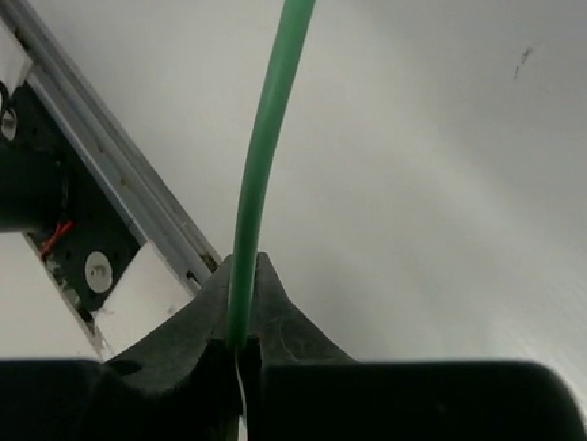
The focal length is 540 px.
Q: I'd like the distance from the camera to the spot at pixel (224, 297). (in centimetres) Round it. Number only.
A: 11
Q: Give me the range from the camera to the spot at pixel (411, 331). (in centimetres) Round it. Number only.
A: 25
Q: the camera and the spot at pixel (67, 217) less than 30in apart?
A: Yes.
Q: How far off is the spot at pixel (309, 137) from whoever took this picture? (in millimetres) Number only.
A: 281
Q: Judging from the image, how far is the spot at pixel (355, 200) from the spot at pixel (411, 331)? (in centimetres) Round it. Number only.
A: 7
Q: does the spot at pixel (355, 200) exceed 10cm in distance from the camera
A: Yes.
